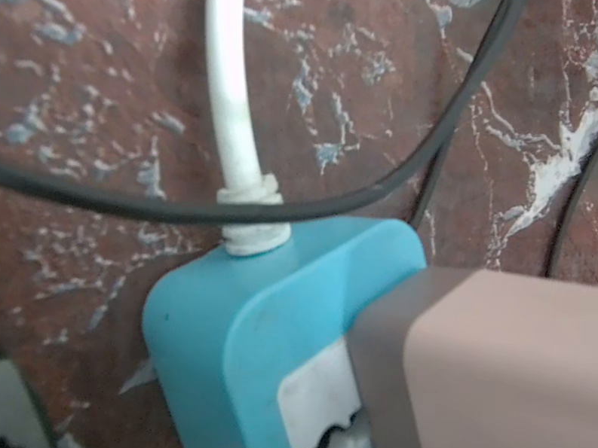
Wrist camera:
Prompt: Work out whether the point at (334, 444) or the point at (384, 104) is the more distant one.
Response: point at (384, 104)

Prompt: How far from the camera would you say the point at (591, 112) is, in millimetres?
Response: 204

Prompt: In the actual world, the point at (591, 112) is how far from the point at (384, 104), in millimetres?
Response: 112

Prompt: Estimate the true distance between the point at (182, 309) and the point at (334, 444). [millimetres]
Response: 37

Prompt: Give the depth of the point at (182, 309) relative to the camera. [millimetres]
Response: 90

Prompt: Compute the depth of the point at (318, 364) in camera coordinates. [millimetres]
Response: 92

